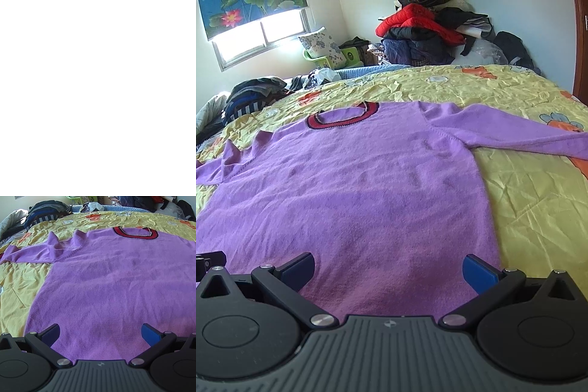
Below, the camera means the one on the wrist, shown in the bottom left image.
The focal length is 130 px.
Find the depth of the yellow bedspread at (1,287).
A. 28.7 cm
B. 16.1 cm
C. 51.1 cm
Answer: A
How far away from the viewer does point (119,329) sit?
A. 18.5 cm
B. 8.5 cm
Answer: A
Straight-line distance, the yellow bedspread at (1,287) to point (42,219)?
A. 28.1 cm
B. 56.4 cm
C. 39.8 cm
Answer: B
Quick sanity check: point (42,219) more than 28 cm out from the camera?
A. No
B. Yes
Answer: B
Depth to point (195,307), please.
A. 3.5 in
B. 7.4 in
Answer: B
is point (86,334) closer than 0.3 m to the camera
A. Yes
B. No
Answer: A
